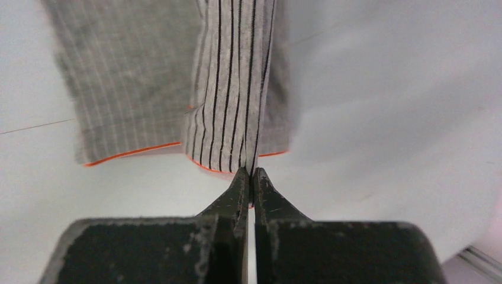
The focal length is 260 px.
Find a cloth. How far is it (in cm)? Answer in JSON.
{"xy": [173, 64], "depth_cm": 17.3}
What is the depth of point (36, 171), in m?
0.166
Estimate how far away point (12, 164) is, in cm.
16.0
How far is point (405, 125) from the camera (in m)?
0.295
